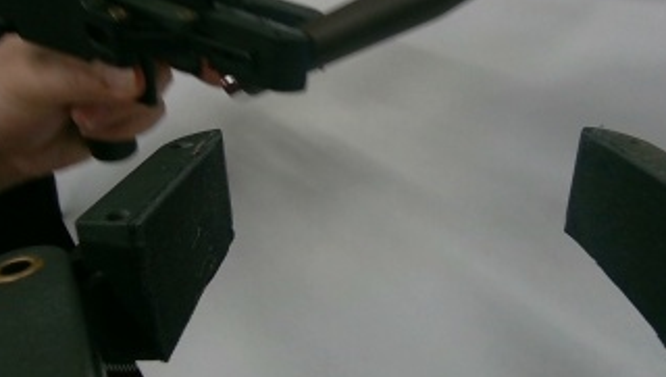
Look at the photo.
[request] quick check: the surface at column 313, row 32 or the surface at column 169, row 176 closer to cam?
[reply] The surface at column 169, row 176.
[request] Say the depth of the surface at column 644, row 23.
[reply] 19.5 cm.
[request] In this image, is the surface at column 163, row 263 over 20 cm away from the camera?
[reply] No.
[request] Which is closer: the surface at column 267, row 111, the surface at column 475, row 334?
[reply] The surface at column 475, row 334.
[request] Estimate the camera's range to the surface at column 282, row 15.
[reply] 18.3 cm.
